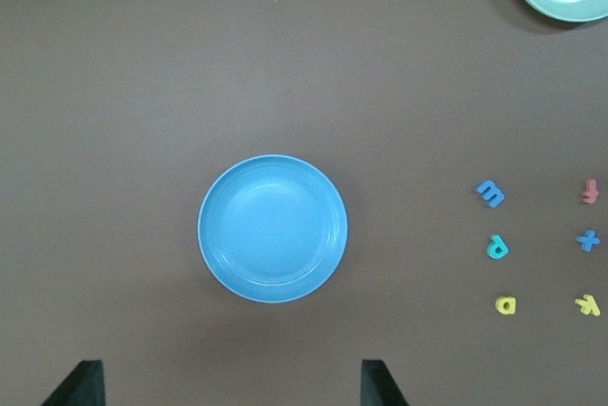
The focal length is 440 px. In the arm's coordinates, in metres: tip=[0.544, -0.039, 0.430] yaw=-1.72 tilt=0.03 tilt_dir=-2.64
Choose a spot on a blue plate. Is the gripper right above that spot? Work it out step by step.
Blue plate: pixel (271, 221)
Going straight down, the gripper lands at: (248, 216)
Offset right in the image ~ 0.031 m
Offset up in the image ~ -0.009 m
Image right, in the arm's axes = (cos(yaw), sin(yaw)) = (cos(-1.72), sin(-1.72)) = (-0.149, -0.989)
Image up, in the arm's axes = (-sin(yaw), cos(yaw)) = (0.989, -0.149)
Move = offset right * image right + offset up * image up = 0.031 * (-0.149, -0.989) + (-0.009) * (0.989, -0.149) = (-0.014, -0.029) m
Goal = tip + move = (0.544, -0.039) + (-0.014, -0.029) = (0.530, -0.068) m
Length of the move = sqrt((-0.014)**2 + (-0.029)**2) = 0.032 m
Lined up (within 0.02 m)? 0.032 >= 0.02, so no
